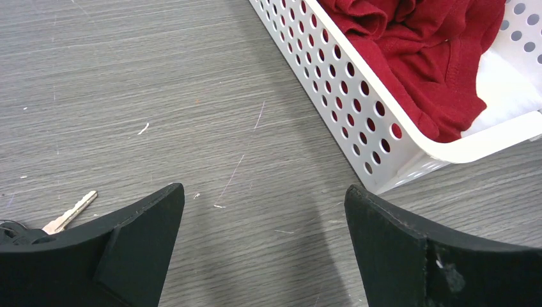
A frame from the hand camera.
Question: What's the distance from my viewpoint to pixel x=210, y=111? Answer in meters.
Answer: 0.226 metres

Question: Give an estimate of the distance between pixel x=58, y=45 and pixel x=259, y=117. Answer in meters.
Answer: 0.206 metres

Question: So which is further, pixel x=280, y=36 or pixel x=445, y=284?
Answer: pixel x=280, y=36

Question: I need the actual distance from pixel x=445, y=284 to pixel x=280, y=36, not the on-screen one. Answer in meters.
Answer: 0.220 metres

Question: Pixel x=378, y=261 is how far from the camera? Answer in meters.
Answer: 0.105 metres

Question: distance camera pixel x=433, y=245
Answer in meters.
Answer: 0.071 metres

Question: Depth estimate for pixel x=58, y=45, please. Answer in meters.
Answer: 0.257 metres

